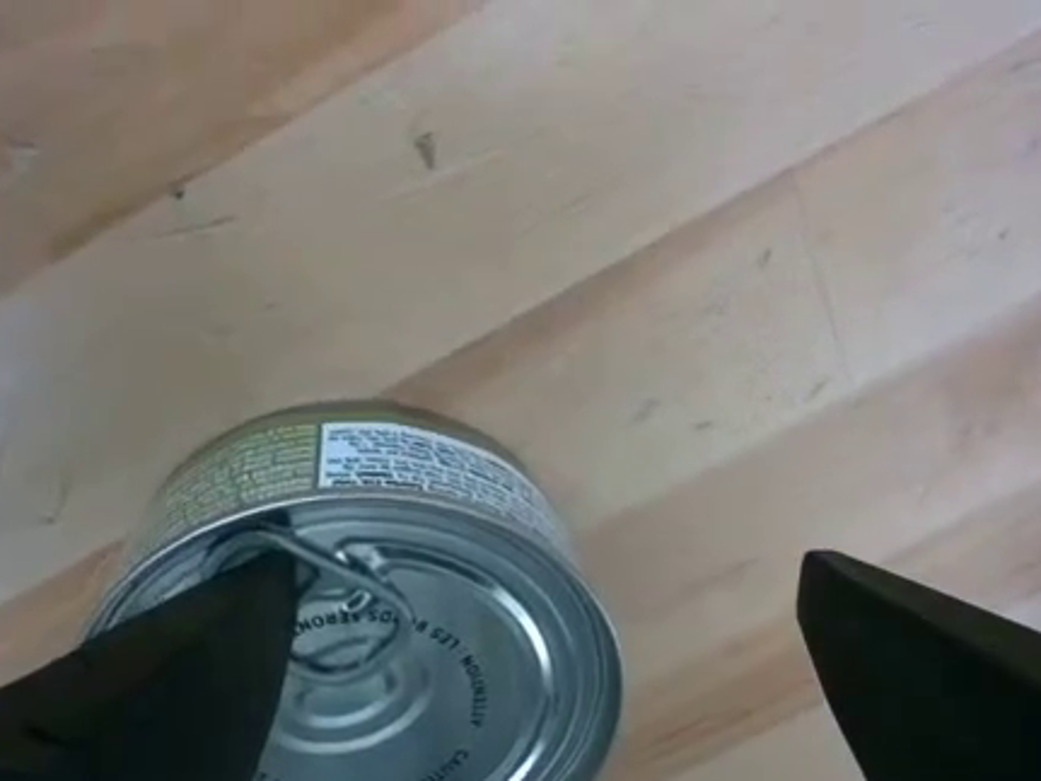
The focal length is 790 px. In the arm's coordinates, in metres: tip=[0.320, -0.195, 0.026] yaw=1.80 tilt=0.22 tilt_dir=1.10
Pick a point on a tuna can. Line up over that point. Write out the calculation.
Tuna can: pixel (452, 690)
Going straight down, the gripper lands at: (539, 541)
Gap right in the picture ≈ -0.014 m
Gap up in the picture ≈ -0.029 m
Picture right, in the arm's axes = (cos(yaw), sin(yaw)) = (cos(1.80), sin(1.80)) = (-0.227, 0.974)
Picture up, in the arm's axes = (-sin(yaw), cos(yaw)) = (-0.974, -0.227)
Move = gap right * picture right + gap up * picture up = -0.014 * (-0.227, 0.974) + (-0.029) * (-0.974, -0.227) = (0.031, -0.007) m
Target = tip + move = (0.320, -0.195) + (0.031, -0.007) = (0.351, -0.202) m
Distance to move = sqrt(0.031^2 + (-0.007)^2) = 0.032 m
Lined up to begin with (within 0.02 m)? 0.032 >= 0.02, so no
